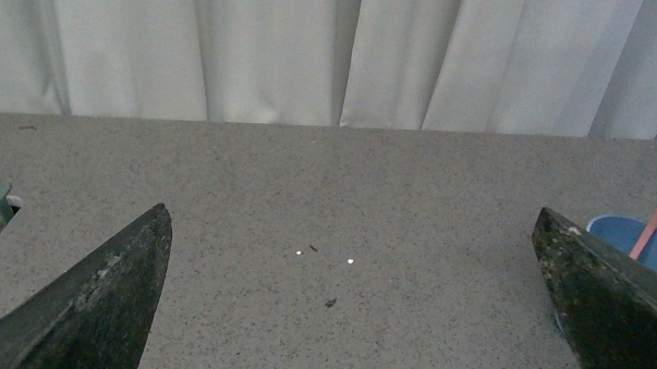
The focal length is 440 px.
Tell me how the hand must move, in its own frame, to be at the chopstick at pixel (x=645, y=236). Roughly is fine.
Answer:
Right 11in; down 7in; forward 7in
